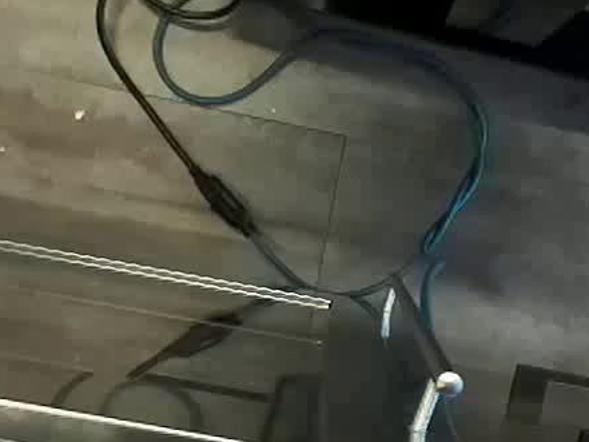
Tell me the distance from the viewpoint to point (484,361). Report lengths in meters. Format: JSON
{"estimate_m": 1.249}
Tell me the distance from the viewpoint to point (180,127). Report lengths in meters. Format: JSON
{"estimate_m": 1.286}
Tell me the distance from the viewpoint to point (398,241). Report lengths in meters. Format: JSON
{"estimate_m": 1.259}
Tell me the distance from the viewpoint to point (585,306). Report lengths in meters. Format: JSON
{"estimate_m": 1.241}
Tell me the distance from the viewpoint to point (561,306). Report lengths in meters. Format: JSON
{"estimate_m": 1.243}
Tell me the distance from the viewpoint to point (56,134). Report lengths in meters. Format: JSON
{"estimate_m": 1.297}
